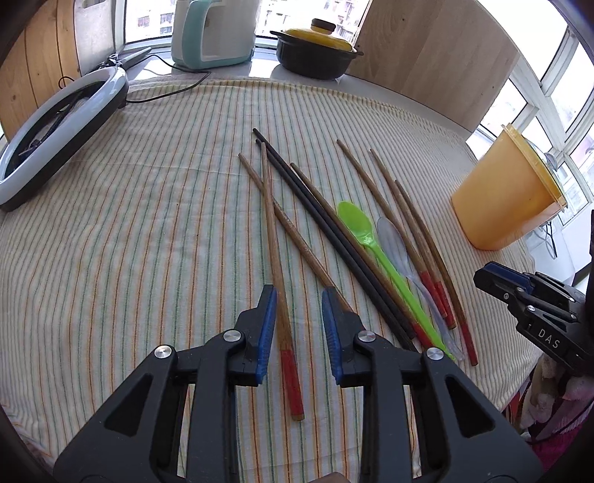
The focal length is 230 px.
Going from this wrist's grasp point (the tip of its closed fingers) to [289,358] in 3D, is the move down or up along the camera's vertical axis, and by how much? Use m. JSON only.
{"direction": "down", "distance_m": 0.039}

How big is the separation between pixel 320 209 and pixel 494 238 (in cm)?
23.3

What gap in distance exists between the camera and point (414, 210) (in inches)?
8.78

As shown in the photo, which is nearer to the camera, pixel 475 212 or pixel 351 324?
pixel 351 324

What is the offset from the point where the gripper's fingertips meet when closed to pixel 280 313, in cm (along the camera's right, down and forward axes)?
(-1.1, 1.4, 0.9)

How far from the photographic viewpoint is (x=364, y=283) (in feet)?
0.527

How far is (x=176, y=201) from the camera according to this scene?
0.162 m

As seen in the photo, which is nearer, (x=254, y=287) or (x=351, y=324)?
(x=351, y=324)

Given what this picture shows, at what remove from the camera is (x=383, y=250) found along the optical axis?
18.3cm

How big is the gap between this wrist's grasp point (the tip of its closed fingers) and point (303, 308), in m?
0.022

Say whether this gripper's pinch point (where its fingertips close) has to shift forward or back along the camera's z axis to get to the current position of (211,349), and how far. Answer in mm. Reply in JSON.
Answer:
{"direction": "back", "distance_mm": 63}

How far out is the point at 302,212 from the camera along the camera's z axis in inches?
7.36

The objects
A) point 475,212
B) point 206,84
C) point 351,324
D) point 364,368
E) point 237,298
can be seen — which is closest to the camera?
point 364,368

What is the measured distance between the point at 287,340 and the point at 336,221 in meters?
0.100

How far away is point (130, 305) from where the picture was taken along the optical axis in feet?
0.362

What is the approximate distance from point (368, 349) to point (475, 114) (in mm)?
875

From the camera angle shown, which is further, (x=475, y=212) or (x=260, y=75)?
(x=260, y=75)

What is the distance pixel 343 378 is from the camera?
0.211ft

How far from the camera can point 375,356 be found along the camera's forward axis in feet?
0.213

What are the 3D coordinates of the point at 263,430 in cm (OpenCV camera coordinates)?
(-2.0, 11.4, 9.7)

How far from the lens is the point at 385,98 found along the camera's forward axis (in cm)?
42.5

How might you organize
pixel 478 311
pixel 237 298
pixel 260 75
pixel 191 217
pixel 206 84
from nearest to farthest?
pixel 237 298
pixel 191 217
pixel 478 311
pixel 206 84
pixel 260 75

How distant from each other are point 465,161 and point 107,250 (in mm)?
589

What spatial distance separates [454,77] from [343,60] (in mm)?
399

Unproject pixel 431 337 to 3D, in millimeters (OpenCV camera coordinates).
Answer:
(105, 79, 144)

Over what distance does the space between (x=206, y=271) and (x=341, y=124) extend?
0.827 feet

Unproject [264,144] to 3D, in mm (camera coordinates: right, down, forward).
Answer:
(-33, -92, 213)
